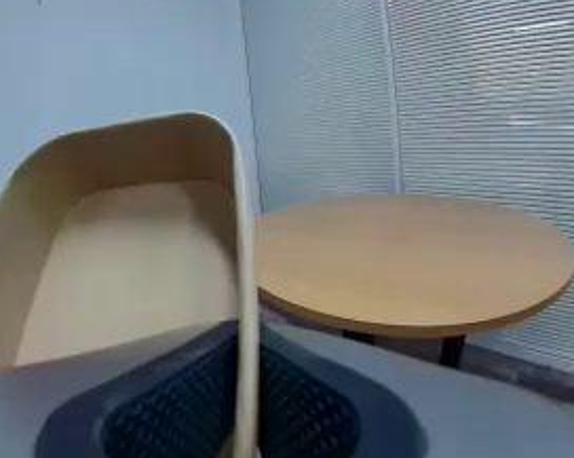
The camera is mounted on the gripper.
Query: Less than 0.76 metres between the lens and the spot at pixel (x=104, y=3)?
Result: no
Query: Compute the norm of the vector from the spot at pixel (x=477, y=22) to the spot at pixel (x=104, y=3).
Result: 2.09 metres
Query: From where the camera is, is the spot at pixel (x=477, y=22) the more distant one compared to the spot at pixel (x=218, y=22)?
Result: no
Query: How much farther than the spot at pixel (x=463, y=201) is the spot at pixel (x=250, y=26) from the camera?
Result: 0.72 metres
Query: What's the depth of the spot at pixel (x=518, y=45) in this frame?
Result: 0.98 metres
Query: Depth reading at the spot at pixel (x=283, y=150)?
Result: 2.06 metres
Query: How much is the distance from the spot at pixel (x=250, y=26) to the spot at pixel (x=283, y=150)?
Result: 0.93 metres
